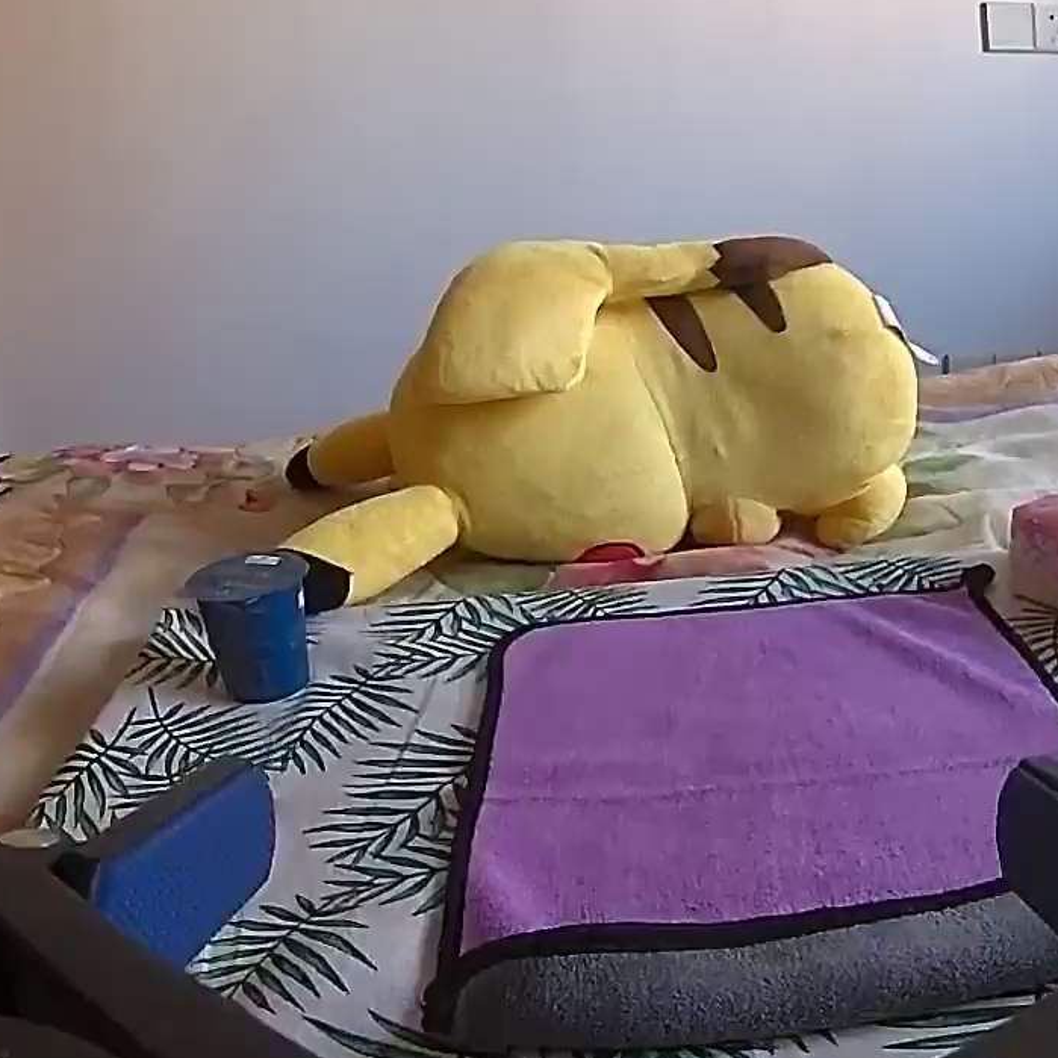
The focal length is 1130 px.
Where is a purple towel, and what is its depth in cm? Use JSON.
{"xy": [768, 759], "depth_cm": 50.2}
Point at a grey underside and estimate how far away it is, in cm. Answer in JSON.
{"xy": [756, 980], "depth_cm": 34.8}
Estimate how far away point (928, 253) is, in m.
1.797
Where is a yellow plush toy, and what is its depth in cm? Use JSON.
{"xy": [648, 410], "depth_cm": 78.6}
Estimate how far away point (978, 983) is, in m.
0.346
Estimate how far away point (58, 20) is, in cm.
157.9
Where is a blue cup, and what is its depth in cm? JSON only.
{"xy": [250, 619], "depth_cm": 56.7}
